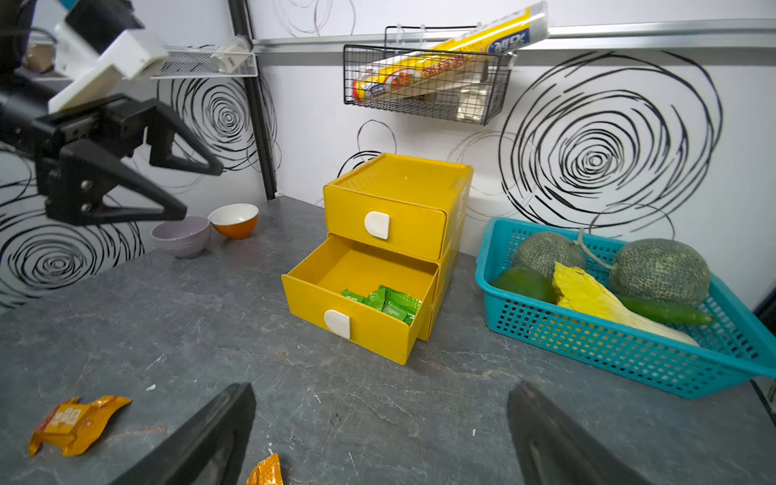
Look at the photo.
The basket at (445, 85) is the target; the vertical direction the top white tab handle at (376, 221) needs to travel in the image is up.
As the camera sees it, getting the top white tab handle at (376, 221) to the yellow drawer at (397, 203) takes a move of 2.9 centimetres to the right, 2.1 centimetres up and 1.6 centimetres back.
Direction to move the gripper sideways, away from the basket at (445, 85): left.
